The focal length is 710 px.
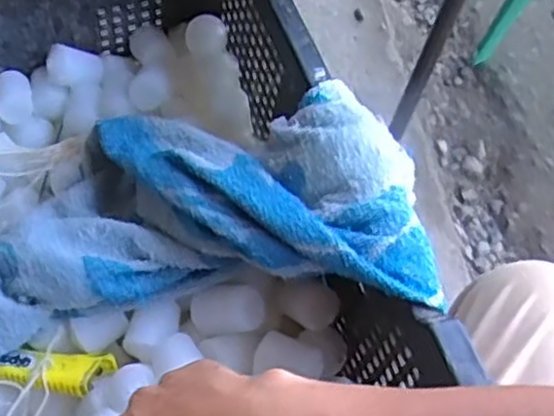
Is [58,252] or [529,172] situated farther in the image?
[529,172]

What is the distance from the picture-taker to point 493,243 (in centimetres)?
116.6

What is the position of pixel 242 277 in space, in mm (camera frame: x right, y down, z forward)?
(-26, 51, 530)

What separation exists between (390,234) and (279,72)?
7.05 inches

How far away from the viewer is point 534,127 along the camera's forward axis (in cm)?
128.1

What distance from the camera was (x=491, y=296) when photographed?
23.27 inches

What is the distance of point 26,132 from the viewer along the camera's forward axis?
2.266ft

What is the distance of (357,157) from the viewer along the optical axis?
0.454 meters

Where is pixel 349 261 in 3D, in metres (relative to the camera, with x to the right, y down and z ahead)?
(0.042, 0.032, 0.429)

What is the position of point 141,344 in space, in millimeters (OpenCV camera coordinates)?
(-102, 103, 529)

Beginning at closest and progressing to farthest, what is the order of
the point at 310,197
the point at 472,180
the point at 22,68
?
the point at 310,197
the point at 22,68
the point at 472,180

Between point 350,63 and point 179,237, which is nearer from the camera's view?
point 179,237

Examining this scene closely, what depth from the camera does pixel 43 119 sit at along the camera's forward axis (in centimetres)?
69.5

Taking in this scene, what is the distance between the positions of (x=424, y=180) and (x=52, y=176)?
72.4 cm

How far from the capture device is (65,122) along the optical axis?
0.684 m

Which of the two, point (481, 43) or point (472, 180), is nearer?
point (472, 180)

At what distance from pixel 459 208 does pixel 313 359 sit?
74.5cm

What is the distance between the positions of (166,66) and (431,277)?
1.218 feet

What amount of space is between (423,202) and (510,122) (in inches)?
9.37

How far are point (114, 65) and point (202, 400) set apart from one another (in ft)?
1.404

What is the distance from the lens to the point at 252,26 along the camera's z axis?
1.942ft

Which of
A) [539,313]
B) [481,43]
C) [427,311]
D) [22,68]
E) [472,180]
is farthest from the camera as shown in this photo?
[481,43]

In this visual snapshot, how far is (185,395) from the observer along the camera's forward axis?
37.4 centimetres
